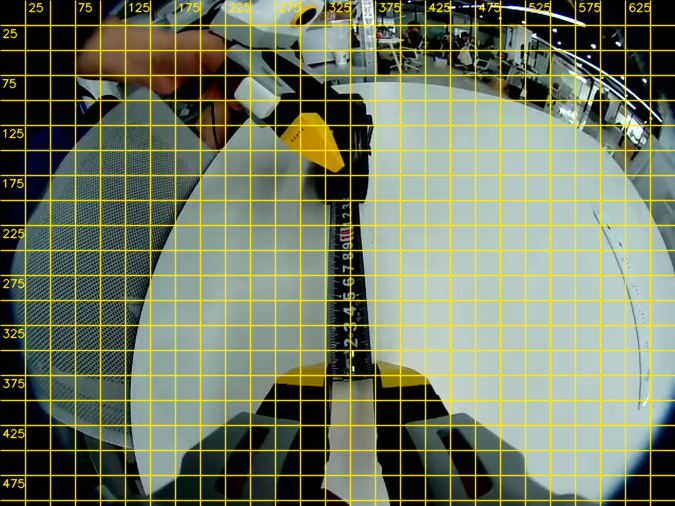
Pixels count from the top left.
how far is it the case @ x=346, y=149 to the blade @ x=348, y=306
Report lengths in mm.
About 113 millimetres.

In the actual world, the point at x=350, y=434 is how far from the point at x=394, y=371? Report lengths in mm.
About 56 millimetres.

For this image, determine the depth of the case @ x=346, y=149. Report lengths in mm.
About 155 millimetres.

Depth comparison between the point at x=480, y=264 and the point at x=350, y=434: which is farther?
The point at x=480, y=264.

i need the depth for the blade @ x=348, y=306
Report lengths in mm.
About 133 millimetres.

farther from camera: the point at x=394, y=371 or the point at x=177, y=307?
The point at x=177, y=307.

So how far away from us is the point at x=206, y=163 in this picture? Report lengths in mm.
About 294 millimetres.

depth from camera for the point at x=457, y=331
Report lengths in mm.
About 130 millimetres.

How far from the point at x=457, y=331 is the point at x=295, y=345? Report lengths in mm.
About 107 millimetres.

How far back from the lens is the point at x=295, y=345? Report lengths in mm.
About 138 millimetres.

